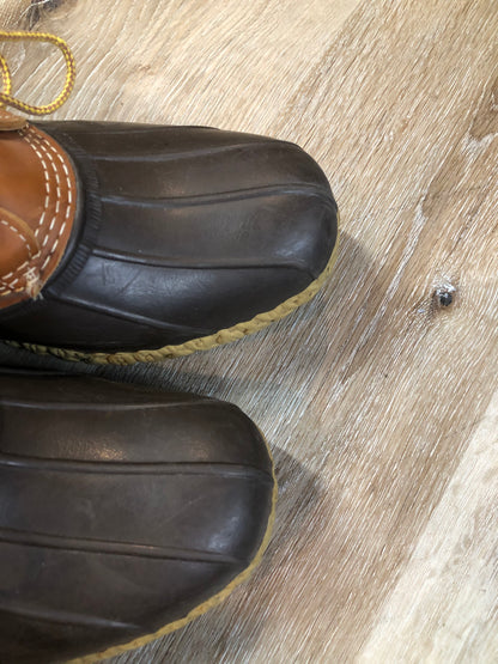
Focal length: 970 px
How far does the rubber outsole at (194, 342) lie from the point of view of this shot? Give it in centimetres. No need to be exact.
Somewhere near 44 cm.
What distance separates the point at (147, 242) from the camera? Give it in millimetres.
The point at (147, 242) sits about 411 mm away.
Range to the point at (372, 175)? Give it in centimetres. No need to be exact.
Around 48 cm.
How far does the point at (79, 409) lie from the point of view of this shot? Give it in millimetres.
It's about 421 mm away.
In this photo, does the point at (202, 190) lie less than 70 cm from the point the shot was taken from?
yep
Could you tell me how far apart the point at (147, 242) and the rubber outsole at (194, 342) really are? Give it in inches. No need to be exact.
About 2 in apart.
